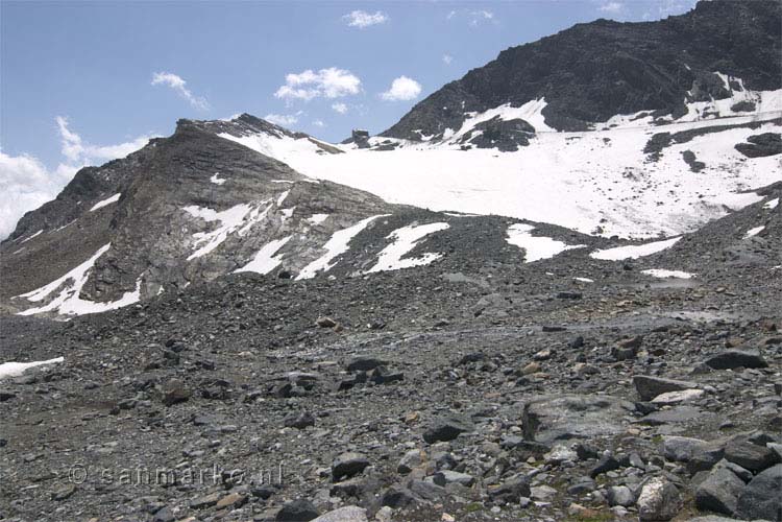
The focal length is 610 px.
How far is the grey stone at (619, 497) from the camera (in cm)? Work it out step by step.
Edges: (607, 496), (635, 496)
Physical size ≈ 26.6 cm
Size in pixels = 635 - 607 = 28 px
Distance from the camera = focal length × physical size / size in pixels = 610 × 26.6 / 28 = 579.5 cm
